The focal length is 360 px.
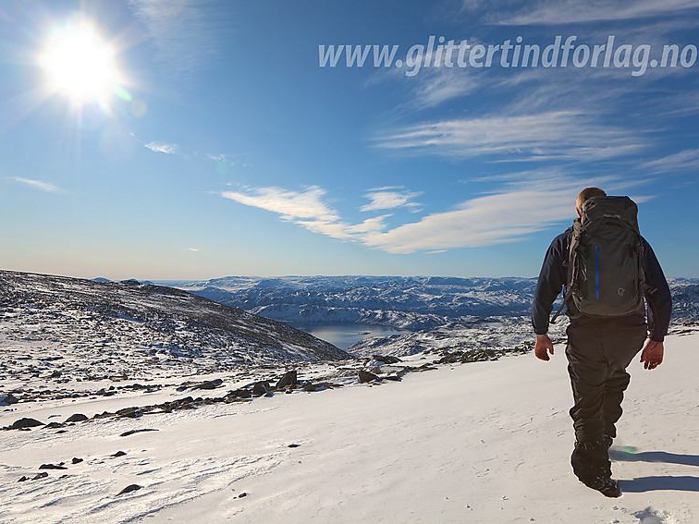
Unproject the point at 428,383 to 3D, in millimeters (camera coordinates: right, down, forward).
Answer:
(2117, 3242, 9494)

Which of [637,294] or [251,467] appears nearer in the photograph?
[637,294]

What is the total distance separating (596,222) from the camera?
2808 mm

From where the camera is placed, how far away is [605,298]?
2696 mm

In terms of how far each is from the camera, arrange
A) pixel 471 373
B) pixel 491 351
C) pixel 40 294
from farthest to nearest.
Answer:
pixel 40 294
pixel 491 351
pixel 471 373

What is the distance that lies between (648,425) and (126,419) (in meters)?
9.14

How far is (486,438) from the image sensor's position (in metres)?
3.85

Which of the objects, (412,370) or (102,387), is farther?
(102,387)

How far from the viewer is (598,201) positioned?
2864 mm

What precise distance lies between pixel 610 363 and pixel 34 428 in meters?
10.4

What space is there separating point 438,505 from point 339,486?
0.88 m

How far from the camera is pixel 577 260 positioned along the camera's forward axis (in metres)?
2.84

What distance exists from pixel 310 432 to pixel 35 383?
17.5m

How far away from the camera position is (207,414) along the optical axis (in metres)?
7.48

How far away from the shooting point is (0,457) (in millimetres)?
5181

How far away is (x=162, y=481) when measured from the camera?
347cm

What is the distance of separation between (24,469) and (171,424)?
93.4 inches

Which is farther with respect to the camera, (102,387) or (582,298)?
(102,387)

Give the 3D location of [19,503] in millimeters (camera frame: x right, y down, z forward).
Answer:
(-3003, 2205, 3277)

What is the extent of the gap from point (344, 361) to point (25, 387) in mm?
13972

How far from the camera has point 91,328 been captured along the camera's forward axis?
30323mm

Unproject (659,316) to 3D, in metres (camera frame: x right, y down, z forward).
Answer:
(2.52, 0.45, 2.87)

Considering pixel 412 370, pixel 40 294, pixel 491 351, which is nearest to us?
pixel 412 370
